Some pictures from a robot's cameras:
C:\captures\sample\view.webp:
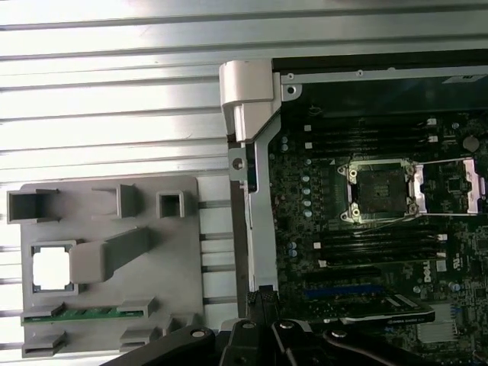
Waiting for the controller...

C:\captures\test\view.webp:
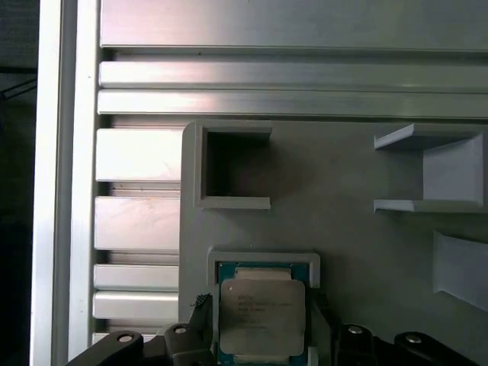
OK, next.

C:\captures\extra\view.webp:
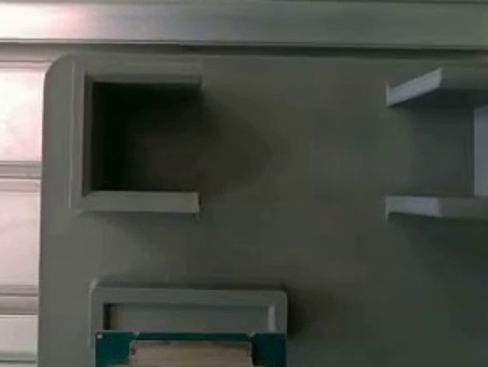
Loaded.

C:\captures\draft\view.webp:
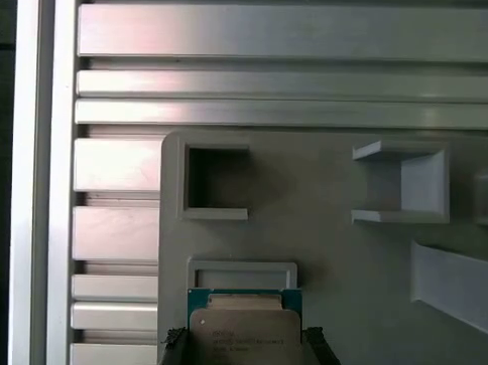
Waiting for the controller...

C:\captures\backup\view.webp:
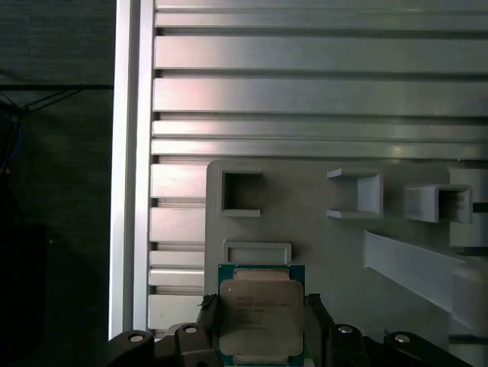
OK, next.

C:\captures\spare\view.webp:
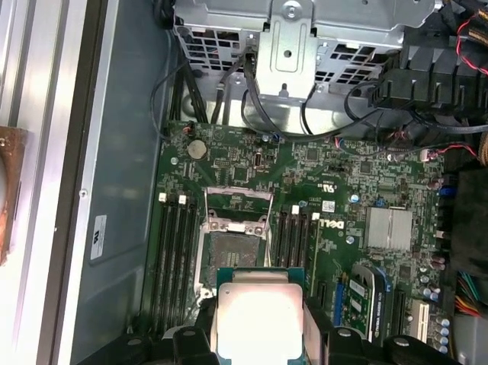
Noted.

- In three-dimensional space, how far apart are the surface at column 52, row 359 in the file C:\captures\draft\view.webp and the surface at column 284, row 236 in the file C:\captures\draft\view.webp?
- Close to 153 millimeters.
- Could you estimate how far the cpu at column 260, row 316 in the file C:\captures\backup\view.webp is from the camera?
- It's about 151 millimeters away.
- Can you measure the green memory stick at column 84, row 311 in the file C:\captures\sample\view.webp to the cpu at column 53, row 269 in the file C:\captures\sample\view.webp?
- approx 62 millimeters
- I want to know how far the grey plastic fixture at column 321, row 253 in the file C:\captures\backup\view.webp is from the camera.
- 268 millimeters or so.
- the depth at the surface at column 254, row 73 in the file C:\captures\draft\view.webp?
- Maybe 235 millimeters.
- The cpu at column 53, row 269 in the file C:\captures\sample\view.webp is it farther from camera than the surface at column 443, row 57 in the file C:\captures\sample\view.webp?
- yes
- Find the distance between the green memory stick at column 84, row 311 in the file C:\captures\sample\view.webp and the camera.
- 352 millimeters, roughly.
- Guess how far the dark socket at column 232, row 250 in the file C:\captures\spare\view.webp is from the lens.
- The depth is 317 millimeters.
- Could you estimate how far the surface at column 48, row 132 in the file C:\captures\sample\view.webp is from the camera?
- Looks like 378 millimeters.
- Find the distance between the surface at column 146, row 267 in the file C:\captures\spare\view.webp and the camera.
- I'd estimate 320 millimeters.
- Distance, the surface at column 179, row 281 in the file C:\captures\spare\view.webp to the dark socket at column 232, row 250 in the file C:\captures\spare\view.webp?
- I get 66 millimeters.
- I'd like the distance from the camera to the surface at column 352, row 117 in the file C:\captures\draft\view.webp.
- I'd estimate 235 millimeters.
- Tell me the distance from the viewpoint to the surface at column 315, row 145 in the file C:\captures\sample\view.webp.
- 359 millimeters or so.
